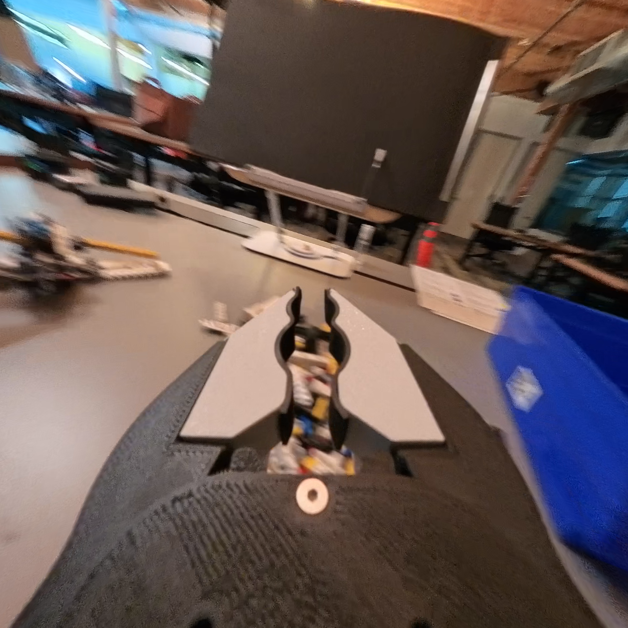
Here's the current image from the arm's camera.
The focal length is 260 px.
1. What's the z-distance of the spot at (x=344, y=317) from the camera? No need to be exact. Spell it out.
Eleven centimetres.
2. How far into the scene is the spot at (x=67, y=37), counting from the camera? No need to be exact. Spell it out.
Four hundred thirty-nine centimetres.
3. Find which of the spot at (x=429, y=8) and the spot at (x=390, y=196) lies farther from the camera.
The spot at (x=429, y=8).
